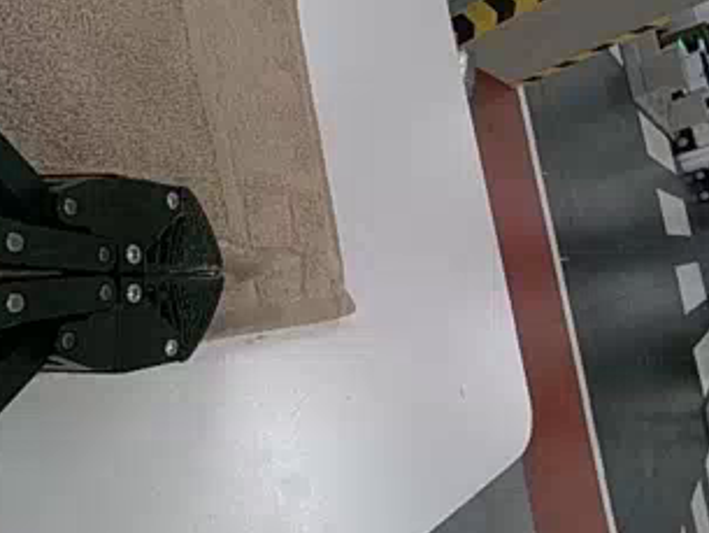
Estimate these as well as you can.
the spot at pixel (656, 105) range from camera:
246.9 inches
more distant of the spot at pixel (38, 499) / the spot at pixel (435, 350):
the spot at pixel (435, 350)
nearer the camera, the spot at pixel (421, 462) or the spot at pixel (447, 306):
the spot at pixel (421, 462)
